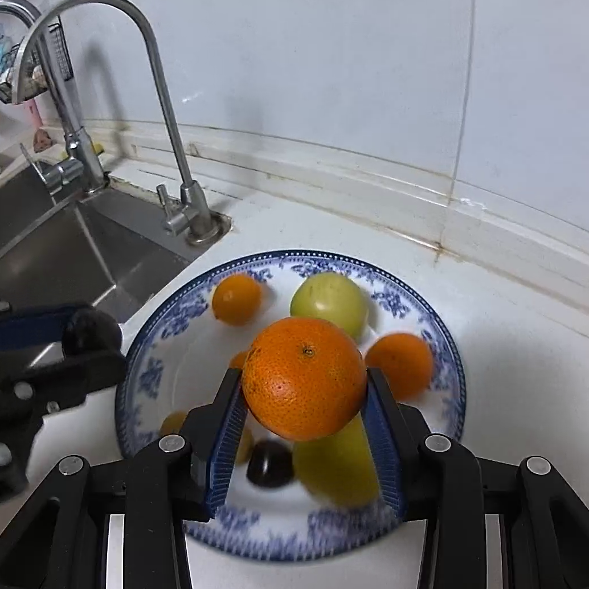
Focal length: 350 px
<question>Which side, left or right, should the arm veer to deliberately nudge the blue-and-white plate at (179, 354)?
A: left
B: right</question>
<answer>A</answer>
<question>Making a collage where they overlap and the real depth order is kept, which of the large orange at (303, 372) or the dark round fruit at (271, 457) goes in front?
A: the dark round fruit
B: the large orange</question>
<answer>B</answer>
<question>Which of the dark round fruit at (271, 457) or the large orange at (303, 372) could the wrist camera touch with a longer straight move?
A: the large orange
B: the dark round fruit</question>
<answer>B</answer>
